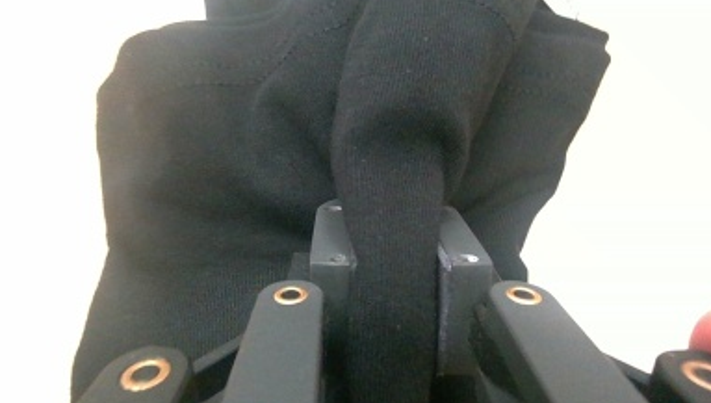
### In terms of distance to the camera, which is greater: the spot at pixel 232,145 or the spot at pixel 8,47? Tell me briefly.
the spot at pixel 8,47

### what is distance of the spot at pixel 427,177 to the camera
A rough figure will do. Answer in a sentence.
I'd say 8 centimeters.

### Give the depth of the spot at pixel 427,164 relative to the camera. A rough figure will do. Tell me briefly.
Estimated at 8 centimeters.

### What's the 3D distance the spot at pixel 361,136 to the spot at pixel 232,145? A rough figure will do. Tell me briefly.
Roughly 5 centimeters.

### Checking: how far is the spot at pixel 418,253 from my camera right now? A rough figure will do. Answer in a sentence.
I'd say 8 centimeters.

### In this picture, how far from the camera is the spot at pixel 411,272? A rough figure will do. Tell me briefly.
Somewhere near 8 centimeters.

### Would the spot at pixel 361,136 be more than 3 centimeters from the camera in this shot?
yes

